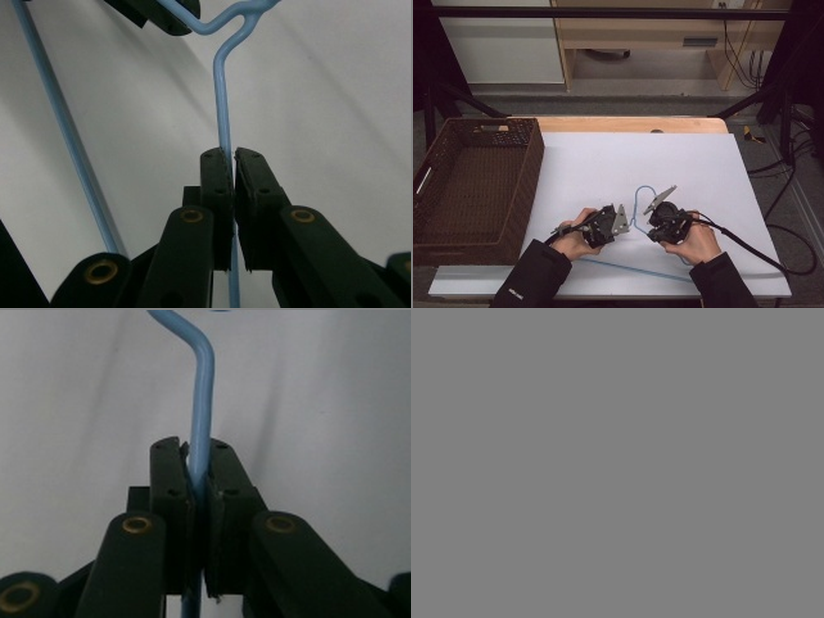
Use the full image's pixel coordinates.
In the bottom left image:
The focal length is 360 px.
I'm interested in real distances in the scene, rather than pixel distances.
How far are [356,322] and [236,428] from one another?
5.7 centimetres

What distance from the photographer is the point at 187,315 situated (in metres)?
0.148

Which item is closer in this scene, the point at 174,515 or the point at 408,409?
the point at 174,515

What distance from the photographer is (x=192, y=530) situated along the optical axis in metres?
0.082

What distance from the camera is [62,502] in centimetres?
14.2

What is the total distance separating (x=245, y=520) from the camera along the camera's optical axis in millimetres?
80

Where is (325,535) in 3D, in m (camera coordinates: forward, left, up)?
(0.125, -0.038, -0.023)

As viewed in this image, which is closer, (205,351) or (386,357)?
(205,351)

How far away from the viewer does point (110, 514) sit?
13.8 centimetres

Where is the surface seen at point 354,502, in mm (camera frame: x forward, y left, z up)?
(125, -47, -12)

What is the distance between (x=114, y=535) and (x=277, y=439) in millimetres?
81

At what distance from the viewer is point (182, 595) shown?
85 mm

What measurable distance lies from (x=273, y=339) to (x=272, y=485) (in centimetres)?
5.6

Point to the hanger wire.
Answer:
(204,379)

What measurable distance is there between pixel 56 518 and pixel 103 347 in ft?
0.250

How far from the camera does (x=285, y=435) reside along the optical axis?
133 millimetres

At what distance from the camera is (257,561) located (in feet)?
0.233

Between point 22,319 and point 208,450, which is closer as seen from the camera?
point 208,450
